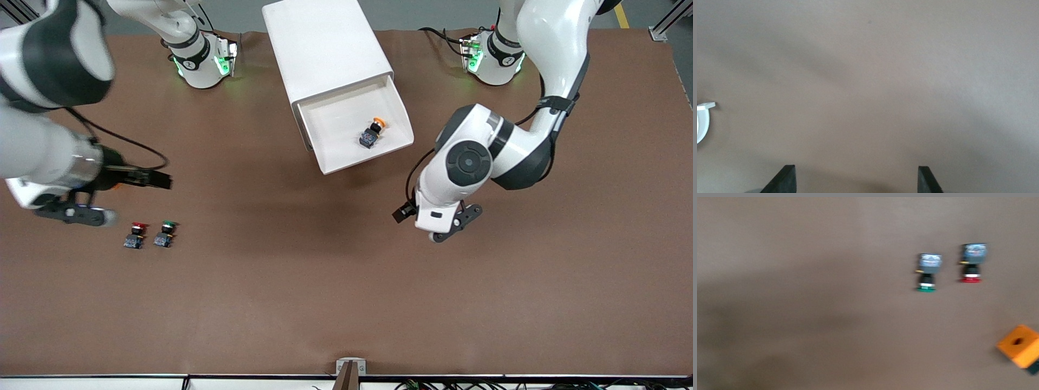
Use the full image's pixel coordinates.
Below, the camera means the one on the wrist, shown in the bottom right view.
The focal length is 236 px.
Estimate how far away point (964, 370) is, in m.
0.59
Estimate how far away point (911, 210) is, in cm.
46.7
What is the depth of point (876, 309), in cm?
54.2
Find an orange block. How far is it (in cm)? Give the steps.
Location: (1025, 347)
Edges: (1012, 330), (1036, 359)
Span in pixels = √((1036 - 1012)² + (359 - 330)²) = 38 px
Actual span ≈ 8.2 cm
Distance = focal length × actual span / span in pixels = 236 × 8.2 / 38 = 50.9 cm
